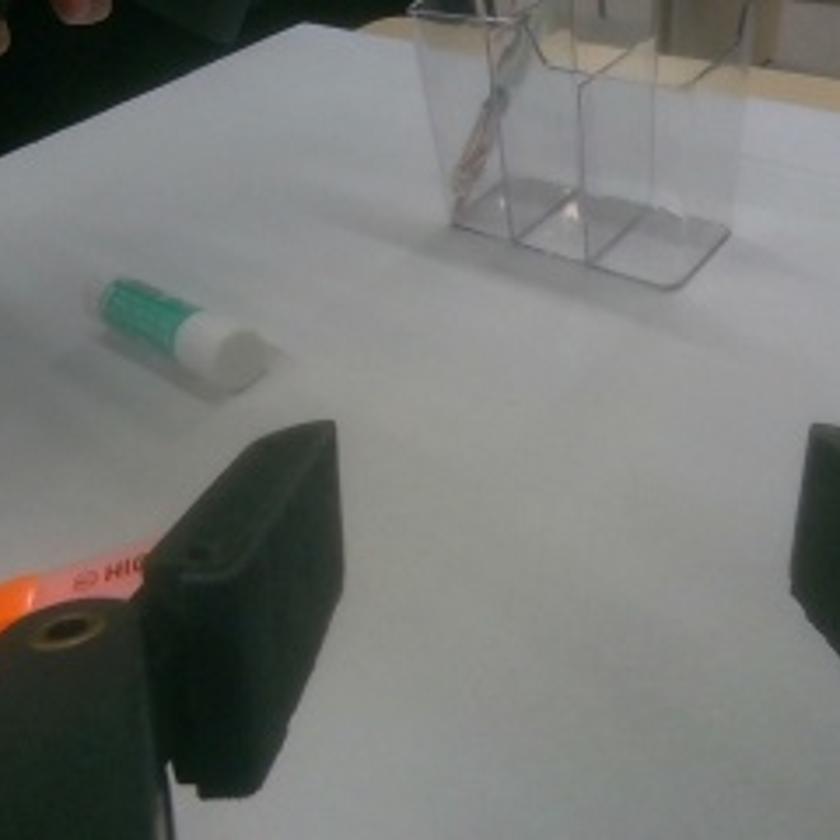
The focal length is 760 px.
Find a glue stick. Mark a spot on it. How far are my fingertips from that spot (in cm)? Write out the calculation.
Where the fingertips would meet: at (559, 464), depth ≈ 11.2 cm
Glue stick: at (218, 351), depth ≈ 28.9 cm
Ahead = object depth − fingertip depth = 28.9 − 11.2 = 17.7 cm
Right of the fingertips ≈ -11.6 cm
Down from the fingertips ≈ -3.2 cm
Straight-line distance = √(ahead² + right² + down²) = √(17.7² + (-11.6)² + (-3.2)²) = 21.4 cm
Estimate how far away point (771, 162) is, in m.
0.390
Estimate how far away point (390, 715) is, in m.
0.201
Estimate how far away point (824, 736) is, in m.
0.184
